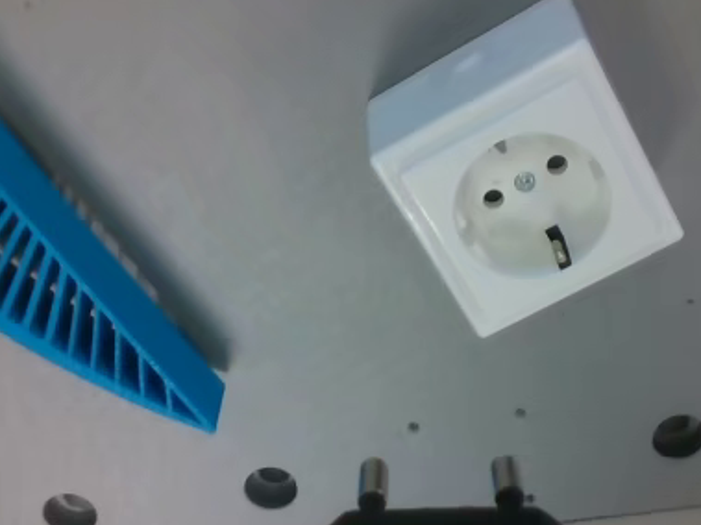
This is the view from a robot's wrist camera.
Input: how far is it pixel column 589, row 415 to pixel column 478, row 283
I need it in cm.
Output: 9.4 cm
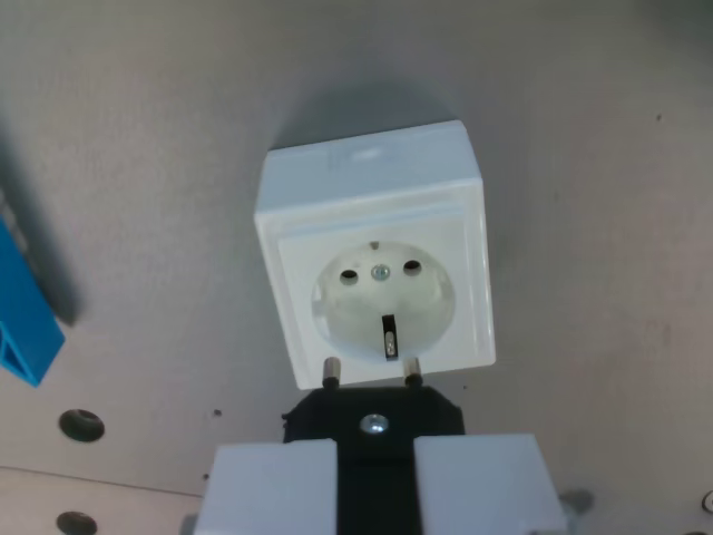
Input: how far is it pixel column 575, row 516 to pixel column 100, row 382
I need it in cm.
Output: 20.4 cm
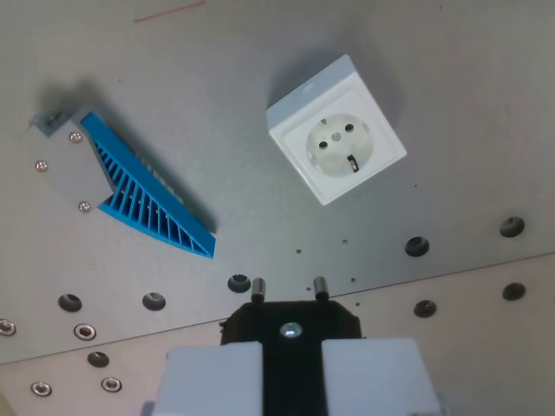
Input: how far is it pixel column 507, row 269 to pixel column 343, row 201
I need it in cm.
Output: 13.9 cm
